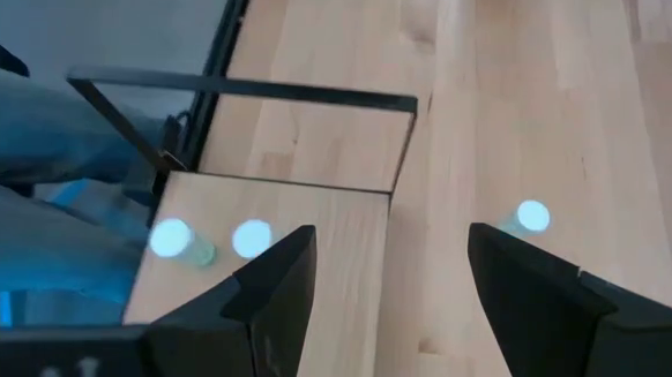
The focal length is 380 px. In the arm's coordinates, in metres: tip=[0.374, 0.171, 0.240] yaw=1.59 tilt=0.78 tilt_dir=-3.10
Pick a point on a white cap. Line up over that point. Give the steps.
White cap: pixel (172, 235)
Spot straight below the gripper: (379, 306)
Offset right in the picture ≈ -0.141 m
Offset up in the picture ≈ 0.039 m
Picture right, in the arm's axes = (cos(yaw), sin(yaw)) = (cos(1.59), sin(1.59)) = (-0.019, 1.000)
Picture up, in the arm's axes = (-sin(yaw), cos(yaw)) = (-1.000, -0.019)
Move = offset right × picture right + offset up × picture up = -0.141 × (-0.019, 1.000) + 0.039 × (-1.000, -0.019) = (-0.036, -0.142) m
Goal = tip + move = (0.374, 0.171) + (-0.036, -0.142) = (0.338, 0.029) m
Length of the move = √((-0.036)² + (-0.142)²) = 0.146 m
Lined up before moving (within 0.02 m)? 0.146 ≥ 0.02, so no
